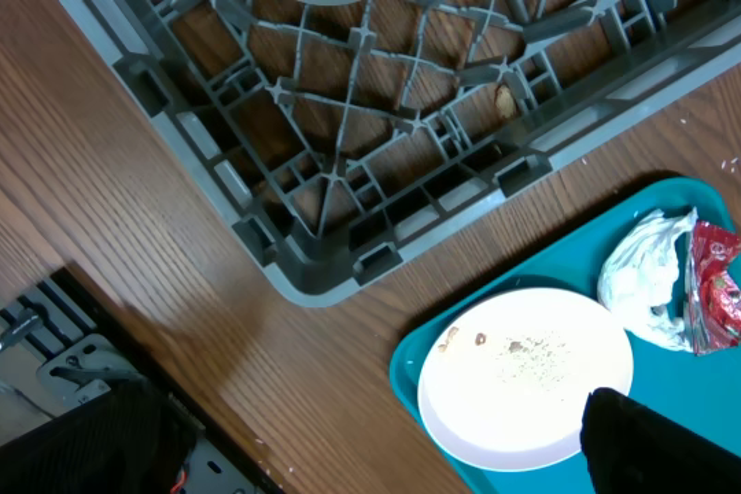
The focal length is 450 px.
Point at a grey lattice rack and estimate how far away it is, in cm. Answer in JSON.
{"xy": [384, 124], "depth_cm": 32.0}
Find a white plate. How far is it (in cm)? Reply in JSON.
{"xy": [522, 391], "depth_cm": 40.1}
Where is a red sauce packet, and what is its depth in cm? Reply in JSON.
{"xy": [715, 287], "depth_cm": 36.6}
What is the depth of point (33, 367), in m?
0.344
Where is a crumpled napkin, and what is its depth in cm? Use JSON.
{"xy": [645, 268], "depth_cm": 34.6}
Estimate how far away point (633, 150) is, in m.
0.343
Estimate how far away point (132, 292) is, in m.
0.359
